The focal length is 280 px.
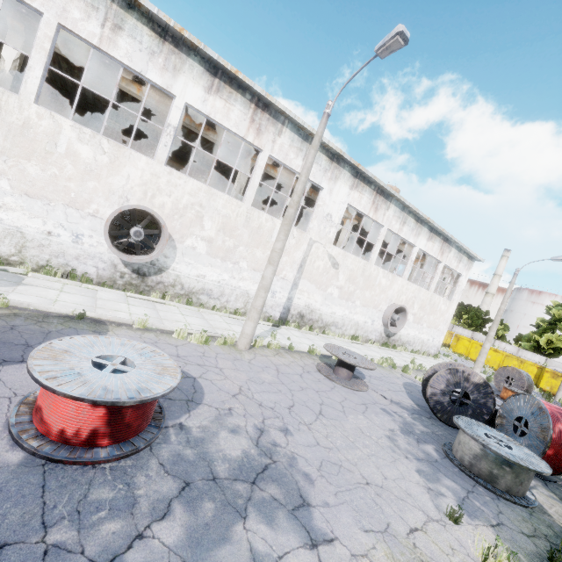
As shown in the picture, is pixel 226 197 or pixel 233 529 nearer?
pixel 233 529

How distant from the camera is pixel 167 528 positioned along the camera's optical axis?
3.18 m

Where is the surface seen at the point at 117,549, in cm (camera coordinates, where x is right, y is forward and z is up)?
(-164, 282, -269)

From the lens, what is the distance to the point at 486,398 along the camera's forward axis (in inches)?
371

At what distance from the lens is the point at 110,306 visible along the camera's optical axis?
30.6ft

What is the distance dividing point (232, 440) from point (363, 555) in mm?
2487

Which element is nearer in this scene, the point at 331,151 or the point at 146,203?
the point at 146,203

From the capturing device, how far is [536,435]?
26.8 ft

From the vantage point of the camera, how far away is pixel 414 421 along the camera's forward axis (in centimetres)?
901

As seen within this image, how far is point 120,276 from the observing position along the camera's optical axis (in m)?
11.4

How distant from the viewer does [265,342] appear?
11227 mm

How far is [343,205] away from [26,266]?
48.1 ft

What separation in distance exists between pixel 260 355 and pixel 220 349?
1508 mm

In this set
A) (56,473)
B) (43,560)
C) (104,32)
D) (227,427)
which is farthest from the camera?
(104,32)

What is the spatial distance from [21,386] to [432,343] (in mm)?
27958

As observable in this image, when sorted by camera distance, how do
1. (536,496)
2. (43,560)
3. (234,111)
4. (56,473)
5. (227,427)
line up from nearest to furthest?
(43,560) → (56,473) → (227,427) → (536,496) → (234,111)

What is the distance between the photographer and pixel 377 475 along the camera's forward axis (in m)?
5.52

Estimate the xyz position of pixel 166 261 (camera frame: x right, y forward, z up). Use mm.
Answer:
(-4964, 12172, 856)

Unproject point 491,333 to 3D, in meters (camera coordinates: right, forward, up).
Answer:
(15.61, 20.86, -3.88)

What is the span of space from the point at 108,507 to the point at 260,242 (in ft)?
39.4

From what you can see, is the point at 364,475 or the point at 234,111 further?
the point at 234,111

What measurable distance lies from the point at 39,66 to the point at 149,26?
3.89 meters

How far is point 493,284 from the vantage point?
6800cm
